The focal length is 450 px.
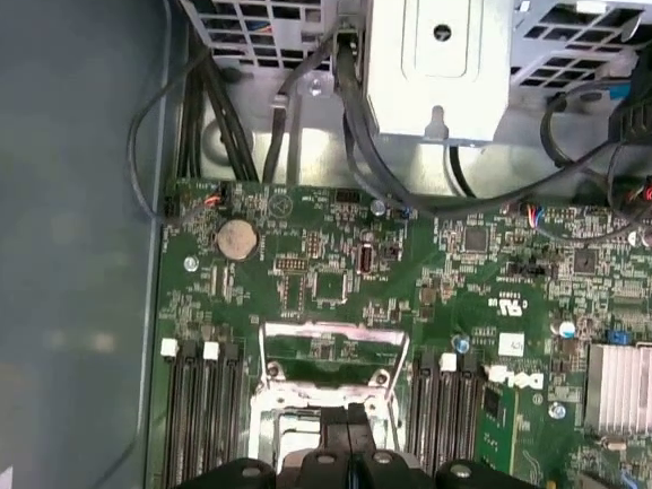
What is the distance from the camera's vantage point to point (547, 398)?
234 mm

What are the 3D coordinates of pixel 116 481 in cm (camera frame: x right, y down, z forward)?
(-9.5, 10.8, 20.1)

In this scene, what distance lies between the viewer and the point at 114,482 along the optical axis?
0.20m

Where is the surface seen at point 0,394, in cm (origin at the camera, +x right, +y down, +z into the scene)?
(-9.0, 4.1, 12.1)

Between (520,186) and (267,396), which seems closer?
(267,396)

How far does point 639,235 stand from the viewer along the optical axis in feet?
0.77

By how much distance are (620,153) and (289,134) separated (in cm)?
17.7

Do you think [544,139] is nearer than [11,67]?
No

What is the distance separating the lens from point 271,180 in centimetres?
24.3

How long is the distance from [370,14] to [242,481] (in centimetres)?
14.8

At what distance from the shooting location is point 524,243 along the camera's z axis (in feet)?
0.77

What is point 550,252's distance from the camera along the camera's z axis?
9.22 inches

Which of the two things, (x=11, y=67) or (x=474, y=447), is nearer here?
(x=11, y=67)

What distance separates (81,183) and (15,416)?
77 millimetres

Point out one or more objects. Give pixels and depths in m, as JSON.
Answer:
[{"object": "cpu cover", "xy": [332, 335], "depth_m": 0.232}]

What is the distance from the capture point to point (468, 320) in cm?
23.4

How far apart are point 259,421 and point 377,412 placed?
0.198 feet

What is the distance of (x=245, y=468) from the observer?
0.10 meters
